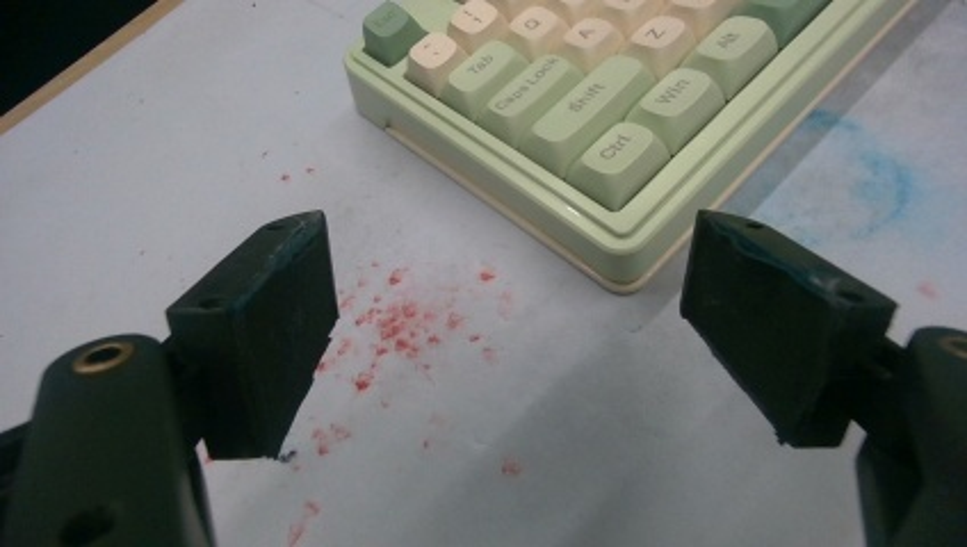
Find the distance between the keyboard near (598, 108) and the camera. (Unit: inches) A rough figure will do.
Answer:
5
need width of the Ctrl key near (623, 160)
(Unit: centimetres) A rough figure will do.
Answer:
2
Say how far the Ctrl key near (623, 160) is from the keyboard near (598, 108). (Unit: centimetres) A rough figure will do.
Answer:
2
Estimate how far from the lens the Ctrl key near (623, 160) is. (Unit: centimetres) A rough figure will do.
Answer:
13
